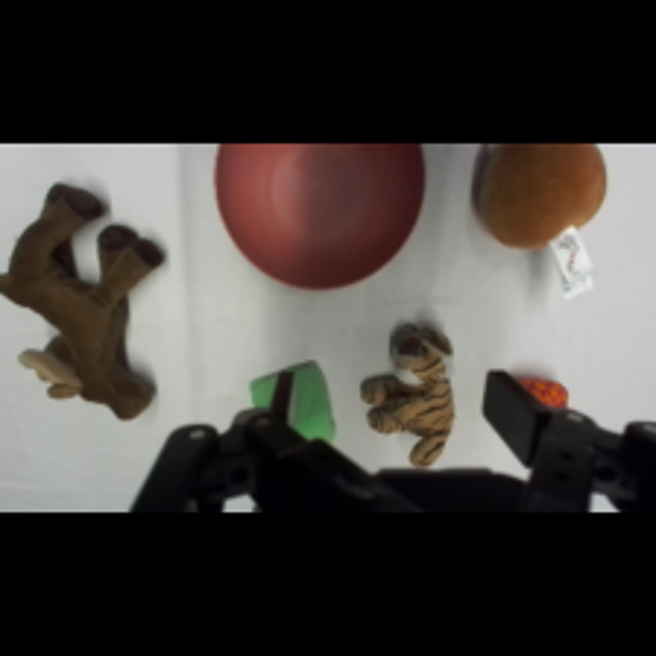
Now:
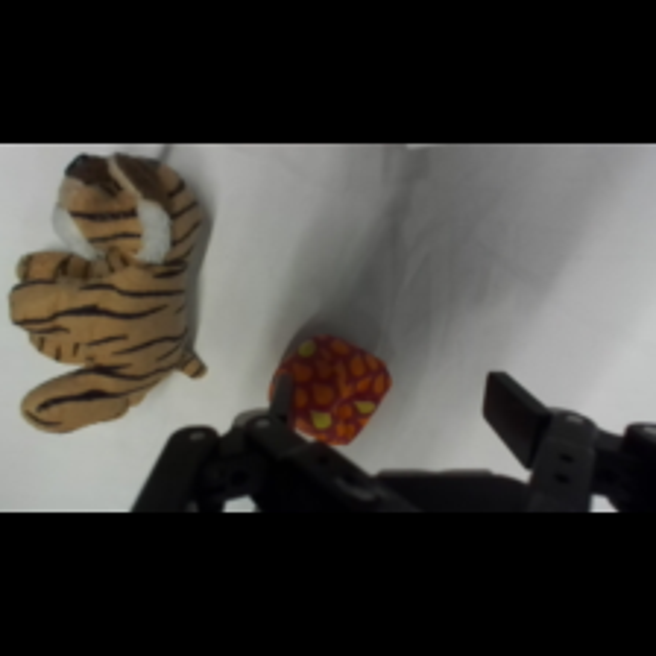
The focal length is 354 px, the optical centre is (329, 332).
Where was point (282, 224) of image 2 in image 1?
[480, 331]
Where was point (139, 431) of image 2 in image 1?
hidden
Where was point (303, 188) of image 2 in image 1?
[487, 311]
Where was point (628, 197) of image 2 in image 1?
out of view
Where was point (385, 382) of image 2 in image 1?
[566, 396]
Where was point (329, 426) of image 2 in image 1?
hidden
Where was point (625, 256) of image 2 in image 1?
out of view
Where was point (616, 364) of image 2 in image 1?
out of view
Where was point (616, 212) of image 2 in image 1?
out of view
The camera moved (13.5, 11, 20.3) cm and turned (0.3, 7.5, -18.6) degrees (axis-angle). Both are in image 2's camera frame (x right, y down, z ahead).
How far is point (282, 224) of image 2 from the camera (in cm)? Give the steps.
Match in image 1: (480, 331)
Lens distortion: small
With the camera's turn undone = (480, 331) rotated by (-0.3, -7.5, 18.6) degrees = (421, 372)
Shift in y = 372 - 224 = 148 px
Pixels from centre = 372 - 332 = 40 px
Depth = (focal length * move down - pixels from centre * move ahead) / shift = (354 * 11 - 40 * 20.3) / 148 = (3894 - 812) / 148 = 3082 / 148 = 20.8 cm
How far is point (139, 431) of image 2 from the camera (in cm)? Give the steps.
Match in image 1: hidden, so can't triangulate
Estimated depth: about 24.8 cm
